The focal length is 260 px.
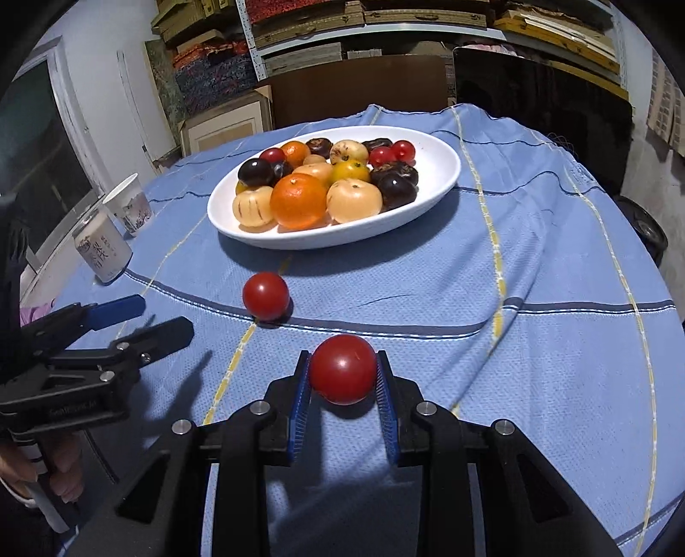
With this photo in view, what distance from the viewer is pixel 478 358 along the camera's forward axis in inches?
4.32

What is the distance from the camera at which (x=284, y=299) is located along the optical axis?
15.9 cm

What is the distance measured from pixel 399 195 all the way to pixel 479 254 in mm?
76

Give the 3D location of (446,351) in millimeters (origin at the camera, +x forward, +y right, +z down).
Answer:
(134, 56, 32)

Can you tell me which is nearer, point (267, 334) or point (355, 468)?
point (355, 468)

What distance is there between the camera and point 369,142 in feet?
0.90

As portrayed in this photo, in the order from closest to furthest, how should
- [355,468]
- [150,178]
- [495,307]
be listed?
[355,468], [495,307], [150,178]

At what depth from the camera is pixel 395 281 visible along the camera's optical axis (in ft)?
0.57

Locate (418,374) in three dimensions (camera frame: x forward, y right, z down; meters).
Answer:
(0.130, 0.039, 0.043)

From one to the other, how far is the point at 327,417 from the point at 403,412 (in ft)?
0.19

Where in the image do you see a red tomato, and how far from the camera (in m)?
(343,369), 0.103 m

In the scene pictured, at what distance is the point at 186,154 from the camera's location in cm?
121.7

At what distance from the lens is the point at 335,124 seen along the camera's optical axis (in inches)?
17.62

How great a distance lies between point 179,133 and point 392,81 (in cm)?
124.7

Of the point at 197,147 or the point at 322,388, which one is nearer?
the point at 322,388

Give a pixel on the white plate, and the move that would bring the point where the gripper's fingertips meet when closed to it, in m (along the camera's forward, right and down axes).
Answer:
[441,169], offset (0.097, 0.094, -0.156)

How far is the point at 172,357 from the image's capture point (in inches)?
6.33

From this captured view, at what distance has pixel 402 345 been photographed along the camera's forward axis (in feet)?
0.47

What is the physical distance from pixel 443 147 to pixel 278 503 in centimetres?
32.3
